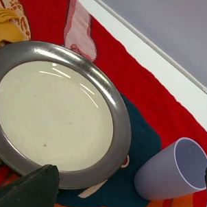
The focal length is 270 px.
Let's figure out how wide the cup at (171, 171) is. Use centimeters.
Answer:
7.0 cm
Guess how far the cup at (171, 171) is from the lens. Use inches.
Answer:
14.1 in
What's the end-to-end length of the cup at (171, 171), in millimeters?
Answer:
117 mm
